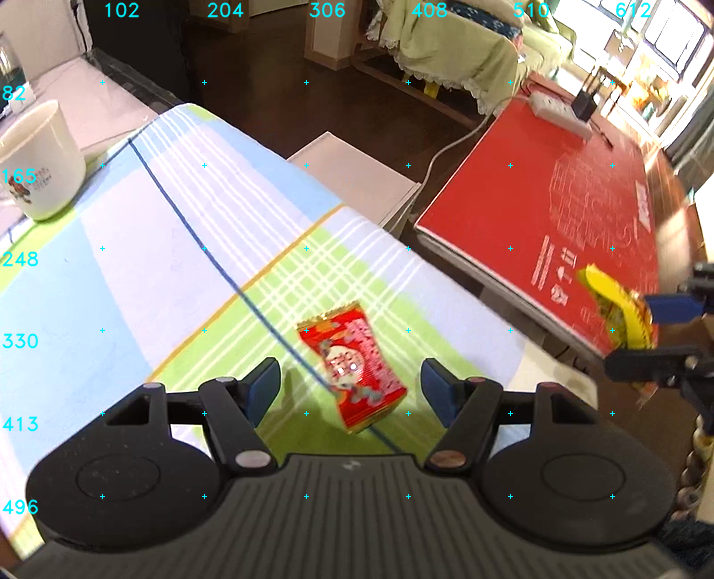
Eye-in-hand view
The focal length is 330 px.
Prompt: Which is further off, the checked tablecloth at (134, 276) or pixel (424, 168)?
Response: pixel (424, 168)

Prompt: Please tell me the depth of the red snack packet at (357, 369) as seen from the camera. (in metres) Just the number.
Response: 0.17

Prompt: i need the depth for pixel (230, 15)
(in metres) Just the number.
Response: 1.79

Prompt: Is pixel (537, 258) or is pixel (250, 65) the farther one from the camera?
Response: pixel (250, 65)

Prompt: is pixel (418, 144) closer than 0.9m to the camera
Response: nope

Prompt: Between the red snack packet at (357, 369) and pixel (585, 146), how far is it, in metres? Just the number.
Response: 0.70

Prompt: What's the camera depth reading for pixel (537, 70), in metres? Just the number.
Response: 1.54

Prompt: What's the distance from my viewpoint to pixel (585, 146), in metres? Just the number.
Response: 0.54

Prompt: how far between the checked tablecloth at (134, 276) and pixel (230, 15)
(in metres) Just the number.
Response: 2.73

